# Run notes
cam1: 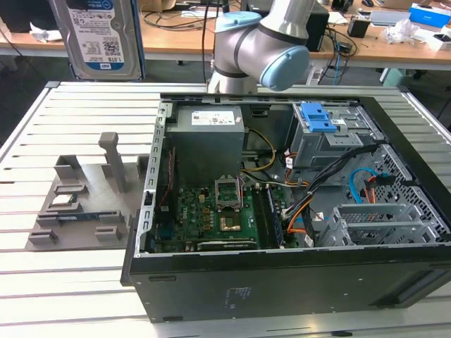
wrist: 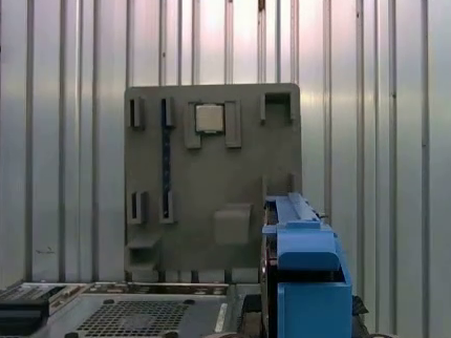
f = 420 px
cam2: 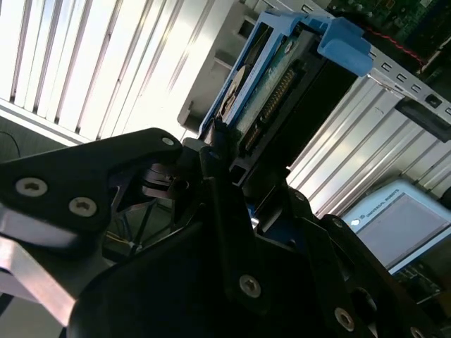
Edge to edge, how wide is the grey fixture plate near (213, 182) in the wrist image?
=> 8 inches or so.
